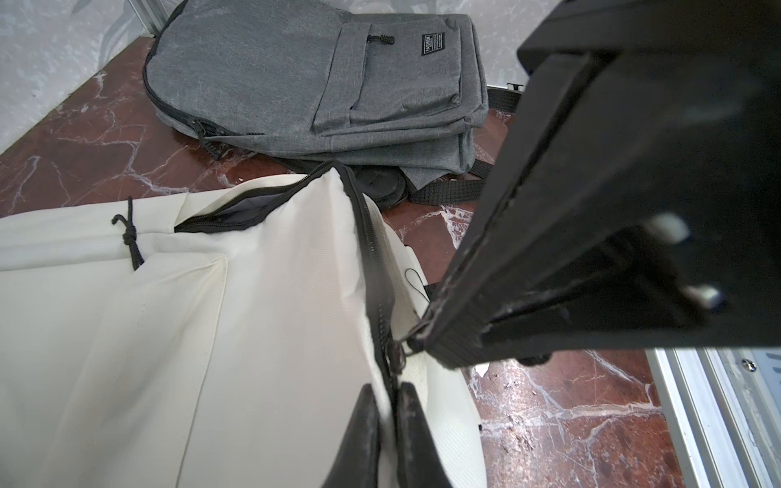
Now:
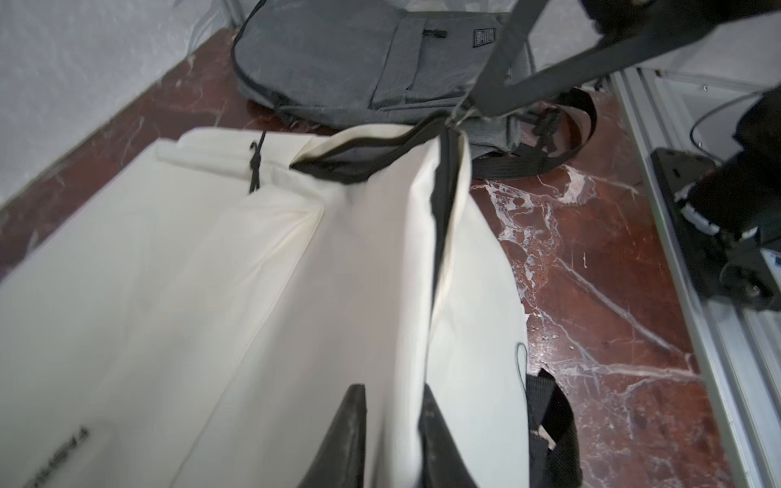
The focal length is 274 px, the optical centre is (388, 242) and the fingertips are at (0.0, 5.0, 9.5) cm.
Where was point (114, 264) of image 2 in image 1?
out of view
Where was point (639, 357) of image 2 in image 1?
[601, 395]
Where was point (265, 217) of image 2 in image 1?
[165, 285]
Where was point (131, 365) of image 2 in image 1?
out of view
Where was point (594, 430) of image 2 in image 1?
[560, 486]
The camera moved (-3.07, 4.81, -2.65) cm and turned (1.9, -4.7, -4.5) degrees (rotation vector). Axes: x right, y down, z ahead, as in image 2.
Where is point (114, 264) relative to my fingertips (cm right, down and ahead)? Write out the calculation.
Match in image 1: out of view, so can't triangulate
Depth by eye ≈ 22.4 cm
Right of the camera = (x − centre x) × depth ÷ focal length = (114 − 388) × 22.4 ÷ 274 = -22.4 cm
Down from the camera = (y − centre y) × depth ÷ focal length = (264 − 242) × 22.4 ÷ 274 = 1.8 cm
From the fingertips = (right, down, depth) − fingertips = (-22.4, 1.8, 22.4) − (0.0, 5.0, 9.5) = (-22.4, -3.2, 12.9) cm
Is that point where the fingertips would close? no
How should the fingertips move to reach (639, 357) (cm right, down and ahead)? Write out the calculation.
Match in image 1: (601, 395)
Lens distortion: small
With the camera's turn undone = (601, 395) rotated by (-1.9, 4.7, 4.5) degrees = (630, 437)
Disparity in y = 437 − 357 = 80 px
Pixels from centre = 437 − 242 = 195 px
Depth = (focal length × move down − pixels from centre × move ahead) ÷ disparity = (274 × 4.81 − 195 × (-2.65)) ÷ 80 = (1317.94 − (-516.75)) ÷ 80 = 1834.69 ÷ 80 = 22.9 cm
Right of the camera ≈ 21.0 cm
Down from the camera ≈ 9.1 cm
From the fingertips = (right, down, depth) − fingertips = (21.0, 9.1, 22.9) − (0.0, 5.0, 9.5) = (21.0, 4.1, 13.4) cm
Is that point where the fingertips would close? no
